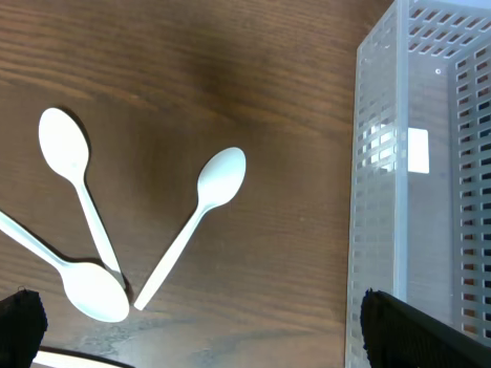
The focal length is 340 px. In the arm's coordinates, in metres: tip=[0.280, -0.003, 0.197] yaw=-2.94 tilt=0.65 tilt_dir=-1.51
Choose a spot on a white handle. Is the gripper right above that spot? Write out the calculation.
White handle: pixel (169, 258)
Spot straight below the gripper: (171, 271)
Error right in the picture ≈ -0.003 m
Error up in the picture ≈ 0.012 m
Picture right, in the arm's axes = (cos(yaw), sin(yaw)) = (cos(-2.94), sin(-2.94)) = (-0.980, -0.200)
Picture up, in the arm's axes = (-sin(yaw), cos(yaw)) = (0.200, -0.980)
Move = error right × picture right + error up × picture up = -0.003 × (-0.980, -0.200) + 0.012 × (0.200, -0.980) = (0.005, -0.011) m
New position = tip + move = (0.280, -0.003) + (0.005, -0.011) = (0.285, -0.014) m
Distance to move = √(0.005² + (-0.011)²) = 0.012 m
Lined up (within 0.02 m)? 0.012 < 0.02, so yes
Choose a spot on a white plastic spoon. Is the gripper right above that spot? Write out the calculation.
White plastic spoon: pixel (222, 173)
Spot straight below the gripper: (171, 271)
Error right in the picture ≈ 0.045 m
Error up in the picture ≈ 0.089 m
Picture right, in the arm's axes = (cos(yaw), sin(yaw)) = (cos(-2.94), sin(-2.94)) = (-0.980, -0.200)
Picture up, in the arm's axes = (-sin(yaw), cos(yaw)) = (0.200, -0.980)
Move = error right × picture right + error up × picture up = 0.045 × (-0.980, -0.200) + 0.089 × (0.200, -0.980) = (-0.026, -0.096) m
New position = tip + move = (0.280, -0.003) + (-0.026, -0.096) = (0.254, -0.099) m
Distance to move = √((-0.026)² + (-0.096)²) = 0.099 m
Lined up (within 0.02 m)? 0.099 ≥ 0.02, so no
